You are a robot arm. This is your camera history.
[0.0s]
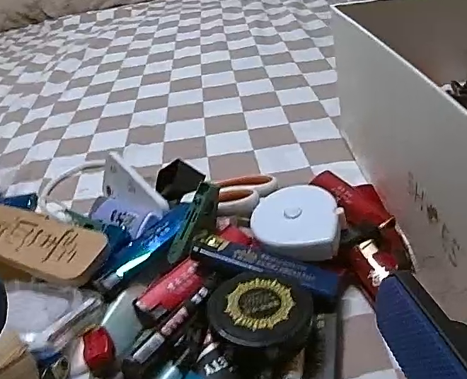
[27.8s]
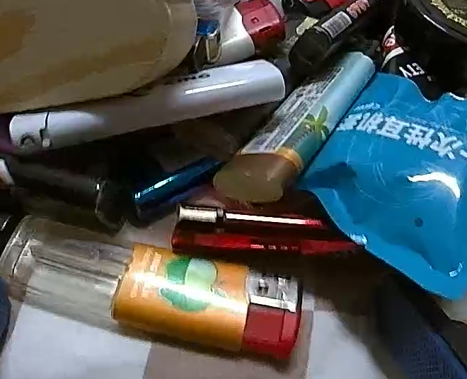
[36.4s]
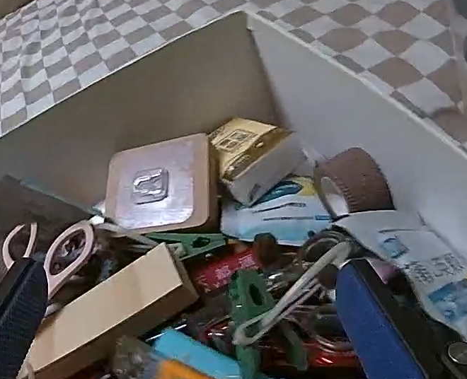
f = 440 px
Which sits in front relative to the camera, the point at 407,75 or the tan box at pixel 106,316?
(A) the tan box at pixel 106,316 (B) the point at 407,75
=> A
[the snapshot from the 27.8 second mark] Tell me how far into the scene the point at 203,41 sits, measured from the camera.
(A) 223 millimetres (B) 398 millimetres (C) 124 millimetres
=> C
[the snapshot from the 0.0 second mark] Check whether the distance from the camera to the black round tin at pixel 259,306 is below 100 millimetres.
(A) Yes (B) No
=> B
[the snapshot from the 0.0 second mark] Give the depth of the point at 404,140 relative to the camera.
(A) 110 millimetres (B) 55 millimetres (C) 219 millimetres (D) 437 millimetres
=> C
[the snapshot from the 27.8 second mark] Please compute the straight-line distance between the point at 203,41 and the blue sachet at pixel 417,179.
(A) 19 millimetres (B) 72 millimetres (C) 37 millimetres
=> B
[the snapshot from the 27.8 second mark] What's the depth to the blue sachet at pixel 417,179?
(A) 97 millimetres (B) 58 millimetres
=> A
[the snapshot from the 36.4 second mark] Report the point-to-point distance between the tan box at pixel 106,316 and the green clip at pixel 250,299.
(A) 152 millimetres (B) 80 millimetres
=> B
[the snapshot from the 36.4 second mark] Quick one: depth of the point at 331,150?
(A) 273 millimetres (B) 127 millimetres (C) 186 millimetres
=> A
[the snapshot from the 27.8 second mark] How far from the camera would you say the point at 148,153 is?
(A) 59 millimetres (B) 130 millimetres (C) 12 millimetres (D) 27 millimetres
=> B
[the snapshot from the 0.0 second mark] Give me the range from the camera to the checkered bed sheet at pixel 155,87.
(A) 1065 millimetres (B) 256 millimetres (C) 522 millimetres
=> C
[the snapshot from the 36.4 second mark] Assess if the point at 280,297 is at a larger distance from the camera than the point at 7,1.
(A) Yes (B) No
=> B
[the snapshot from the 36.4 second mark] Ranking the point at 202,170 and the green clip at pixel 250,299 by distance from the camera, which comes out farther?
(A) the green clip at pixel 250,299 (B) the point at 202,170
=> B
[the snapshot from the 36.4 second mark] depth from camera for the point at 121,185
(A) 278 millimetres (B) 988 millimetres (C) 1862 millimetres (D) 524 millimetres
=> A
